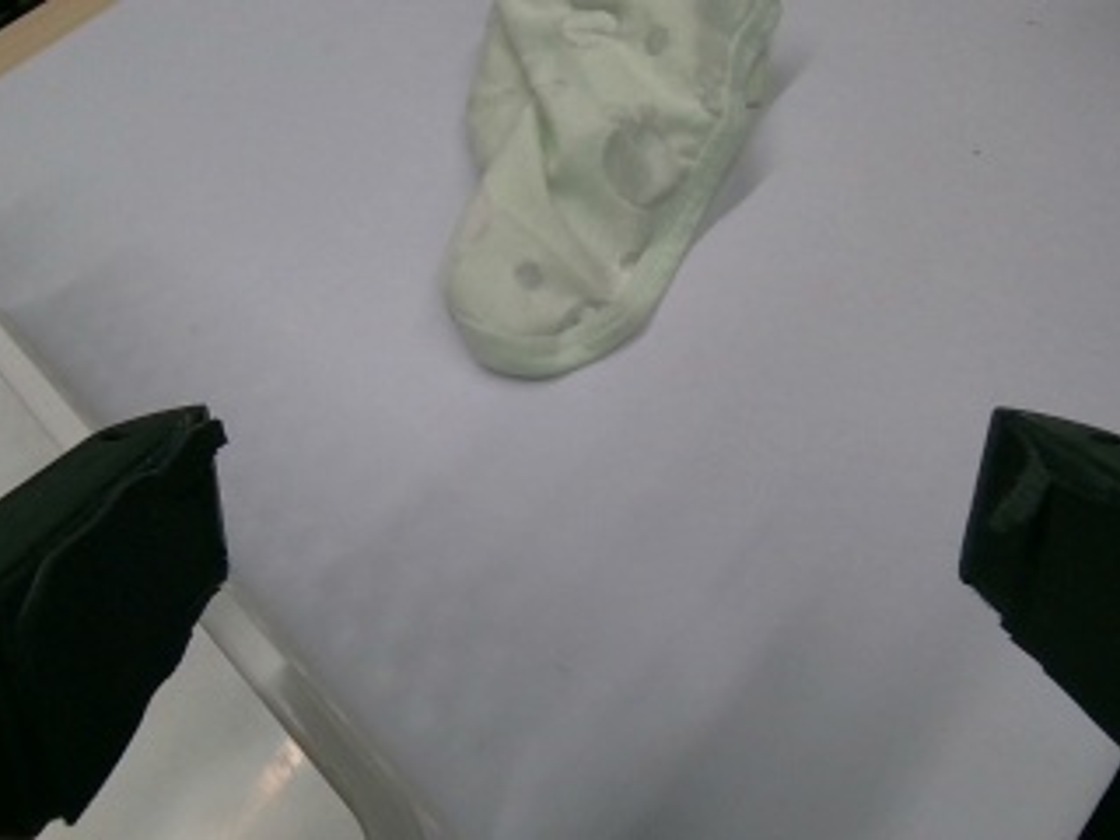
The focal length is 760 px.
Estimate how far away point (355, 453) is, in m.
0.22
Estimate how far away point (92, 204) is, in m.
0.30
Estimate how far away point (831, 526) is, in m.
0.19
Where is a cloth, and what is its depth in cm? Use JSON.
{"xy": [600, 180], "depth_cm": 23.0}
